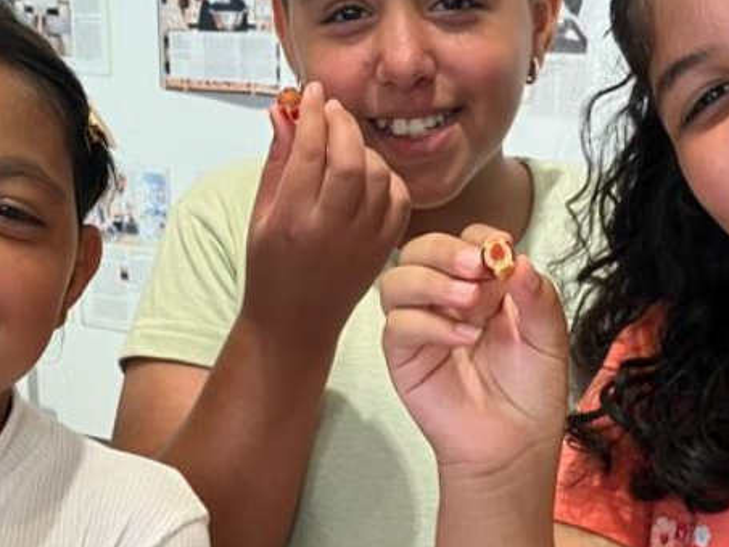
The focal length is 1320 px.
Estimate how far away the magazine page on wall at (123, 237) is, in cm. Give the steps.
Endpoints: (146, 168), (96, 329)
Actual size ≈ 25.8 cm
Size in pixels = √((146 - 96)² + (329 - 168)²) = 169 px
Distance from the camera = focal length · actual size / size in pixels = 1320 · 25.8 / 169 = 201.5 cm
